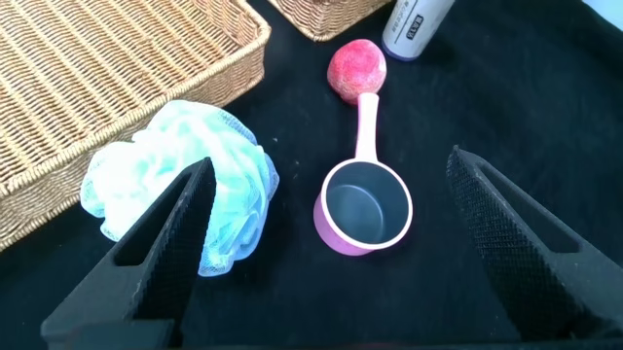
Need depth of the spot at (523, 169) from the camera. 0.409 m
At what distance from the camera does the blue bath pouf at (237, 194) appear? 0.227 m
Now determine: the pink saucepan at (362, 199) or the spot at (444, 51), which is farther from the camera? the spot at (444, 51)
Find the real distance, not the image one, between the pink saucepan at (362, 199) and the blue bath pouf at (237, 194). 0.163 m
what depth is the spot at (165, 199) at 0.097 m
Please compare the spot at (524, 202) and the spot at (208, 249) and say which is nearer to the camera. the spot at (524, 202)
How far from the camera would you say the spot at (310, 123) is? 0.374 m
